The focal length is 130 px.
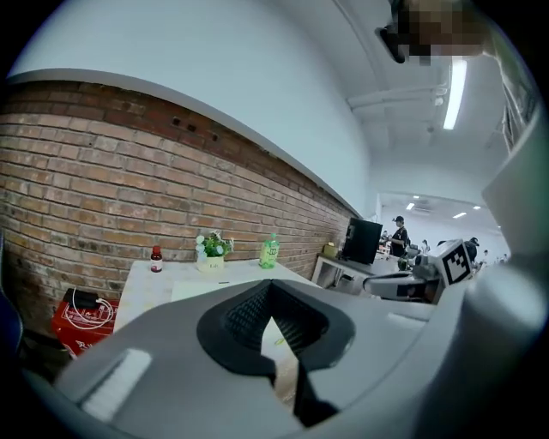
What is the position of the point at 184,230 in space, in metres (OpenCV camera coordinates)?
(-0.404, 0.056, 0.524)

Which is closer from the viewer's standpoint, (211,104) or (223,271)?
(211,104)

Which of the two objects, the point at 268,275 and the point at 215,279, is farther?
the point at 268,275

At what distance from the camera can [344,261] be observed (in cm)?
126.8

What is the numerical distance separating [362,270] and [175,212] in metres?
1.535

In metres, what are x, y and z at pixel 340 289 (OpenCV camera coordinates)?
(1.295, 1.367, 2.125)

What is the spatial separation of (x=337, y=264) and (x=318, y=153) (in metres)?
1.117

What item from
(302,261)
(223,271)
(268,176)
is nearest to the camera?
(223,271)

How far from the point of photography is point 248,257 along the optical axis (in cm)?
79.3

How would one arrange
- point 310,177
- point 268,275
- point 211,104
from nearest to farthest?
point 211,104 → point 268,275 → point 310,177

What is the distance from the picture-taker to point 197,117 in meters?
0.458

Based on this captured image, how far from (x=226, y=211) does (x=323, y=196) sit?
42.48 inches

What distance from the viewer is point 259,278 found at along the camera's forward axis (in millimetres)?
604

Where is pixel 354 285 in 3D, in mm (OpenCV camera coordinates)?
(1754, 1466, 2329)

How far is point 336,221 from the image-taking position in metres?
1.735

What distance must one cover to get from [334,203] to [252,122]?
1439 mm

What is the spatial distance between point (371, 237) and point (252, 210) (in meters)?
1.383

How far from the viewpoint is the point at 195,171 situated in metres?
0.514

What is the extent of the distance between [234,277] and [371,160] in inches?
149.06

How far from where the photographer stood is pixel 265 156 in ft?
2.491

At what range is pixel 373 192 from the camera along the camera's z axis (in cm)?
260.9

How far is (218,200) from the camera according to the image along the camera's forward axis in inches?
24.10

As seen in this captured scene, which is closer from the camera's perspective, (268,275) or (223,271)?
(223,271)
